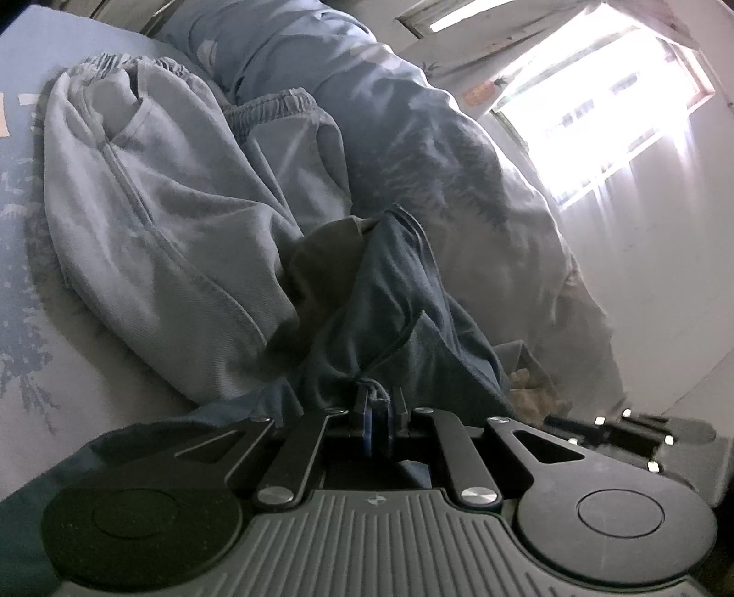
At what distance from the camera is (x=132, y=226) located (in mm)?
144

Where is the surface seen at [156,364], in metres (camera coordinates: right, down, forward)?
(-0.098, 0.022, 0.125)

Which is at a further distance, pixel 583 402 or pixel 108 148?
pixel 583 402

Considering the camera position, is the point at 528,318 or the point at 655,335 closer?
the point at 528,318

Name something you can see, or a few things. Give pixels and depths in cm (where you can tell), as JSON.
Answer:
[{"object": "dark blue garment", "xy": [390, 294], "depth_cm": 18.5}, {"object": "bulky blue-grey duvet", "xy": [459, 161], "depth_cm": 44.6}, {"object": "bright window", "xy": [610, 106]}, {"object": "pale printed bedsheet", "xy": [28, 322]}]

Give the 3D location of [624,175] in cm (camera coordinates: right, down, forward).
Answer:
(86.6, -49.2, 91.5)

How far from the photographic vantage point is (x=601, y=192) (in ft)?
3.139

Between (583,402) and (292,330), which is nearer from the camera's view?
(292,330)

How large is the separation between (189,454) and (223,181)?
7.81 inches

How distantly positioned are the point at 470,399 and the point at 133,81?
344 millimetres

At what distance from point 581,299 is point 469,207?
273 mm

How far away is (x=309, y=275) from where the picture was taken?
0.622 feet

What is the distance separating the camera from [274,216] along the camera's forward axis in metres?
0.201

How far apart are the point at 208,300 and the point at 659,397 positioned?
1721mm

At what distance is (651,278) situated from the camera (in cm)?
100.4

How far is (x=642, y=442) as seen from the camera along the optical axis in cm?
16.1

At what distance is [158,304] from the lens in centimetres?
13.5

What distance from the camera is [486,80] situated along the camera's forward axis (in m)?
0.832
